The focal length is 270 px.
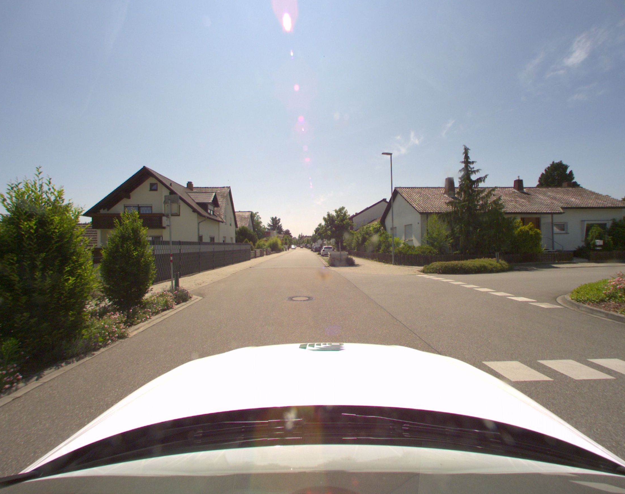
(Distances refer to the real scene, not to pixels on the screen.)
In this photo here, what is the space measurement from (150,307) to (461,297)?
8.35m

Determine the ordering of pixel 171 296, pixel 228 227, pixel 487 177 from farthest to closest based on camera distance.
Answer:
pixel 228 227 > pixel 487 177 > pixel 171 296

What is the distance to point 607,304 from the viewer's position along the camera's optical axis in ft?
20.6

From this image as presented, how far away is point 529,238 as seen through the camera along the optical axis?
1789 cm

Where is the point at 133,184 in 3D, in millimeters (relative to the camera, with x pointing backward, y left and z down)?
(-24000, 15611, -5421)

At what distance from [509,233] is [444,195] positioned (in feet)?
25.2

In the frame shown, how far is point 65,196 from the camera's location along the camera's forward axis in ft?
14.5

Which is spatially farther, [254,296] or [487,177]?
[487,177]

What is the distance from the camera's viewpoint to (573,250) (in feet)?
74.8

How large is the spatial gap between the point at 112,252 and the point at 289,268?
14.4 meters

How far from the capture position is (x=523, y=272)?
14.8m

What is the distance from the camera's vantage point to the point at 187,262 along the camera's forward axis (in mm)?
15183

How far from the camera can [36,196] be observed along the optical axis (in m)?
4.25

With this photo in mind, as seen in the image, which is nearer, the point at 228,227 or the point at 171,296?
the point at 171,296

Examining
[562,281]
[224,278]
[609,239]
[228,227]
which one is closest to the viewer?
[562,281]

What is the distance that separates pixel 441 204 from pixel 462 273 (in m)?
9.88

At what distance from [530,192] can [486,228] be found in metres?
11.5

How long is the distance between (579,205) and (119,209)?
130ft

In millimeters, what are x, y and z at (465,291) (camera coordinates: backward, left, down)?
(-8864, -4986, 1432)

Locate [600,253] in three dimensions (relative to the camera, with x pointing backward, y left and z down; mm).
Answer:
(-19125, -20573, 469)

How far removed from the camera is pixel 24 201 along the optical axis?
14.2 feet

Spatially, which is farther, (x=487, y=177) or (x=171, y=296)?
(x=487, y=177)

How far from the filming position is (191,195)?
28452 millimetres
